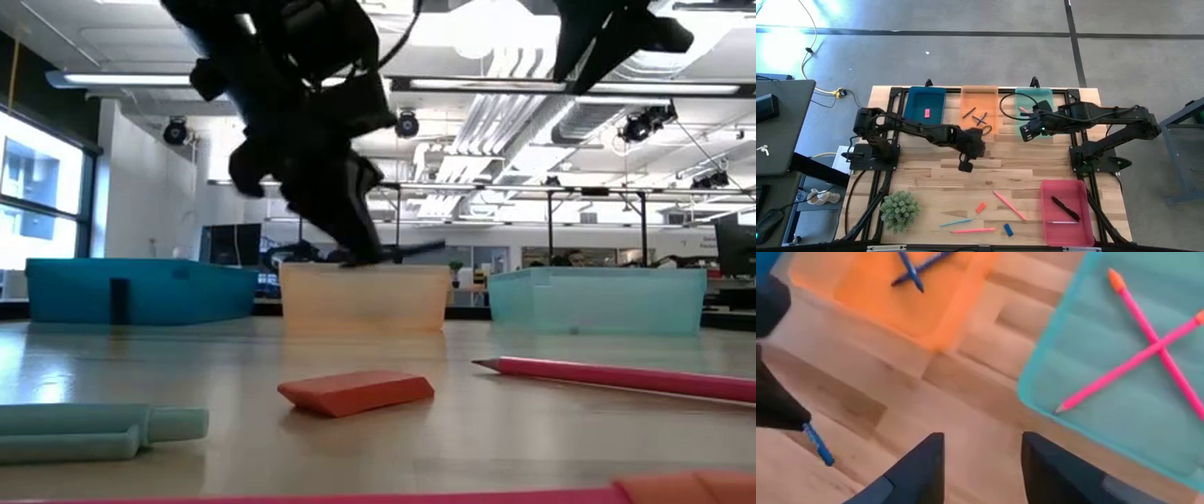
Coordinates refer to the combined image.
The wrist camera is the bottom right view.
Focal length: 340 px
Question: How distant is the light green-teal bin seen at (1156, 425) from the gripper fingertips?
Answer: My estimate: 28.1 centimeters.

